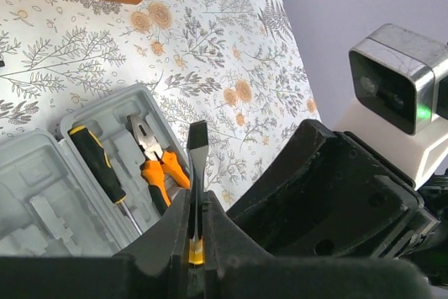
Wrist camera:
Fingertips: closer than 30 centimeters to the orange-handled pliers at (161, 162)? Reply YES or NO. YES
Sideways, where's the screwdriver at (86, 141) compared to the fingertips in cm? 10.7 centimeters to the left
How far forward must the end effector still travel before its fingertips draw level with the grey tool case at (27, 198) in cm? 7.5 centimeters
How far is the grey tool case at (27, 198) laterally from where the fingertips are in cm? 15.2 centimeters to the left
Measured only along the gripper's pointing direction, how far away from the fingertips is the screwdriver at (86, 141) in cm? 12.9 centimeters
